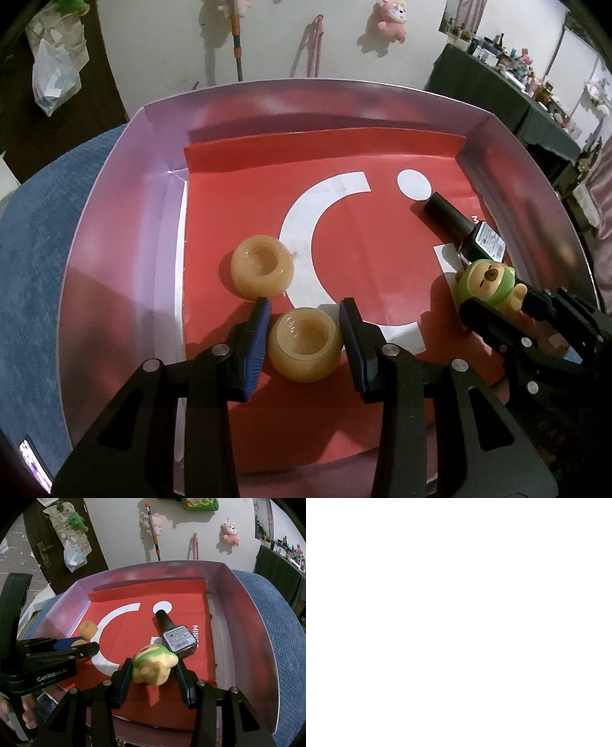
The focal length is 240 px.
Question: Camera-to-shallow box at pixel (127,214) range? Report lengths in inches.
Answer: 4.3 in

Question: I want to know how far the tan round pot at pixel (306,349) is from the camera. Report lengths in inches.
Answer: 4.2 in

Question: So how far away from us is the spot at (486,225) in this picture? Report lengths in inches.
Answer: 5.6 in

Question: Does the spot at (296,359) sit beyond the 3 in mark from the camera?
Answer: Yes

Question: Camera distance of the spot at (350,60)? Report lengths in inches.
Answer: 37.5 in

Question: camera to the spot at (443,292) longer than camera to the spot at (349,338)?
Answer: Yes

